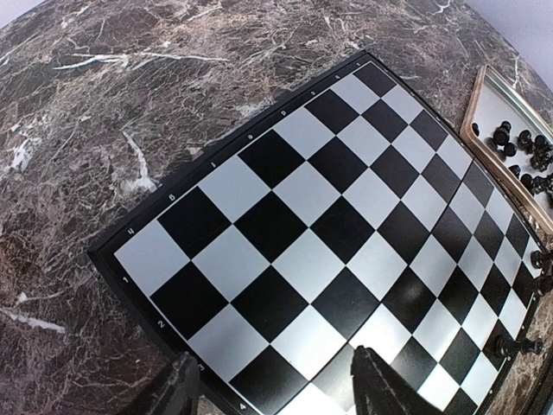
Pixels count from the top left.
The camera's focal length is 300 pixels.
The surface at 505,168 and the surface at 338,207 sit about 0.20 m from each other.
Relative to the camera, the surface at 79,74 is deeper than the surface at 124,258 by 0.06 m.
Along the camera's viewing axis, the surface at 338,207 is 0.18 m out.
The nearer to the camera, of the surface at 505,168 and the surface at 397,335, is the surface at 397,335.
Relative to the camera, the surface at 206,53 sits at a depth of 0.23 m.
